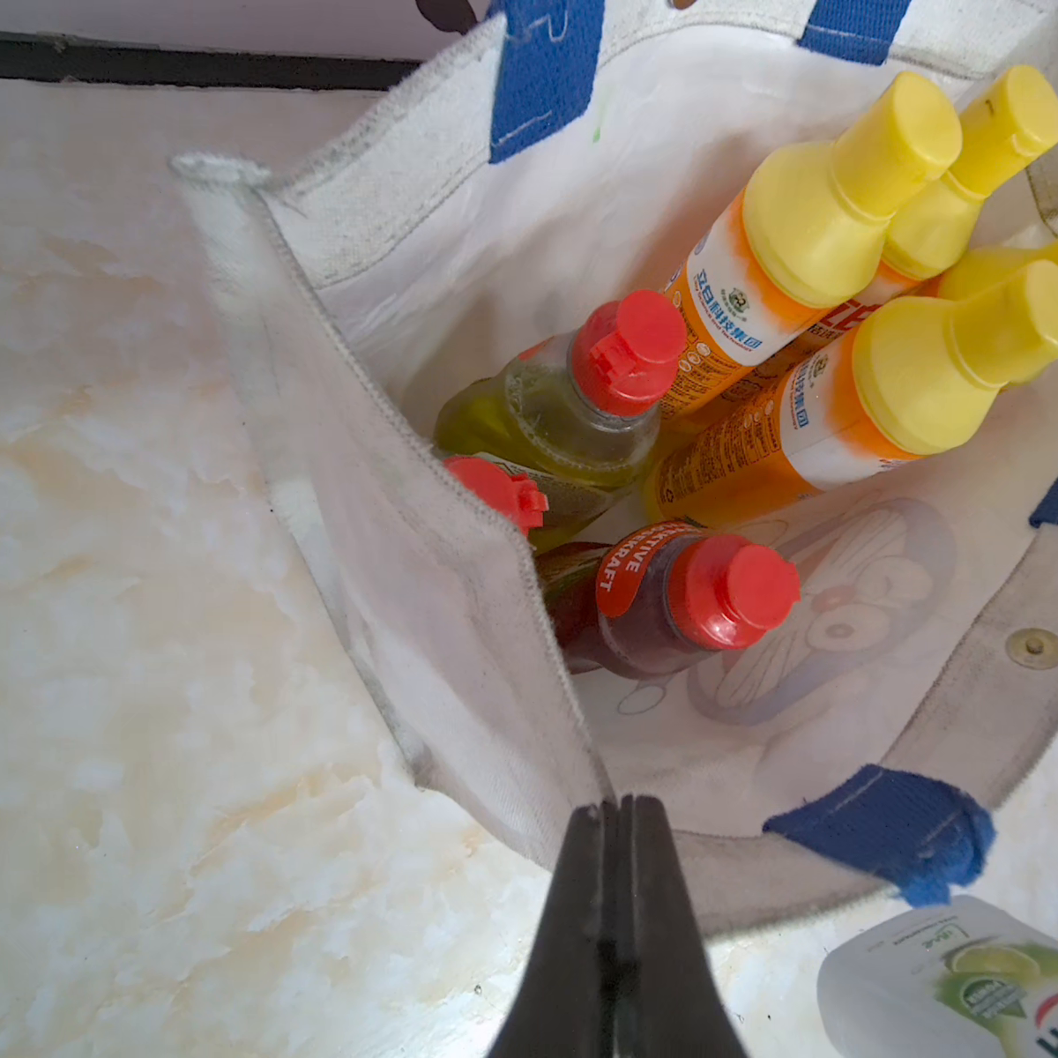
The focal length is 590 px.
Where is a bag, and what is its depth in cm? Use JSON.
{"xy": [526, 185], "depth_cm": 17.7}
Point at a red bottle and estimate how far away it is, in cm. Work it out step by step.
Location: (674, 597)
Edge pixels: (656, 524), (689, 666)
Size in pixels = √((689 − 656)² + (666 − 524)²) = 146 px
Actual size ≈ 4.3 cm
Distance = focal length × actual size / size in pixels = 590 × 4.3 / 146 = 17.4 cm
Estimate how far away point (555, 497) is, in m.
0.206
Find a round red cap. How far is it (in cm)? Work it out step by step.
Location: (627, 350)
Edge pixels: (591, 401), (669, 301)
Size in pixels = √((669 − 591)² + (401 − 301)²) = 127 px
Actual size ≈ 3.4 cm
Distance = focal length × actual size / size in pixels = 590 × 3.4 / 127 = 15.8 cm
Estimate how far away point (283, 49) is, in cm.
37.3
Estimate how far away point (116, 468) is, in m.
0.278
